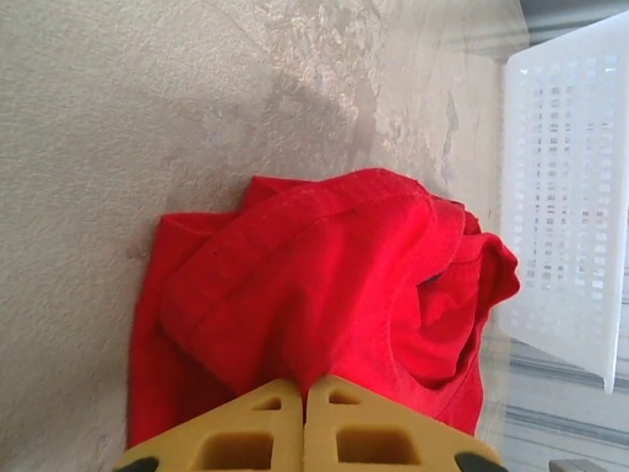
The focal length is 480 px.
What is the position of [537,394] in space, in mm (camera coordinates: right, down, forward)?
(317, 225, 692)

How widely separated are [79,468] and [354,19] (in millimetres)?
168

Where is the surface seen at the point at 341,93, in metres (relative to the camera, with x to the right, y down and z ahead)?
(0.010, -0.053, 0.176)

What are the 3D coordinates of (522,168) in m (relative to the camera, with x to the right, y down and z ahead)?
(0.197, -0.064, 0.455)

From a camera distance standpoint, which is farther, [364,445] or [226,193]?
[226,193]

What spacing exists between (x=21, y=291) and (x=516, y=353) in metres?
0.73

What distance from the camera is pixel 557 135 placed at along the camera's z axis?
16.74 inches

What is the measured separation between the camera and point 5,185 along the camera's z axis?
7.5 centimetres

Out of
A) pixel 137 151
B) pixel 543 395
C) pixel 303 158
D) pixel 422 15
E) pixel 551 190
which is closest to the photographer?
pixel 137 151

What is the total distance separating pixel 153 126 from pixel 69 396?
56mm

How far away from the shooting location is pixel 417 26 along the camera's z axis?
245 mm

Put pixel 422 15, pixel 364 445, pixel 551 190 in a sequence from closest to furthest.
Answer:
pixel 364 445, pixel 422 15, pixel 551 190

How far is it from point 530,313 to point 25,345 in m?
0.47

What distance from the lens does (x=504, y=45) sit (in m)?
0.47

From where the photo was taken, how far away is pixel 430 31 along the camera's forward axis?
26.6cm

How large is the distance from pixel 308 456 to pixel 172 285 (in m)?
0.05

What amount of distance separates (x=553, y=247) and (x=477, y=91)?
165mm

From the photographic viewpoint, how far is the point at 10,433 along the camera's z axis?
0.259ft

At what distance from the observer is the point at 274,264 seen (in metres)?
0.10

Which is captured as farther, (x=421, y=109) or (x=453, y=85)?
(x=453, y=85)

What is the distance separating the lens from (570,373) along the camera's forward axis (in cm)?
67.3

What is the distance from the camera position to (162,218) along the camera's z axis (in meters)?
0.10

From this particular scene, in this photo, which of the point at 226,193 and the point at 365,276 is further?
the point at 226,193
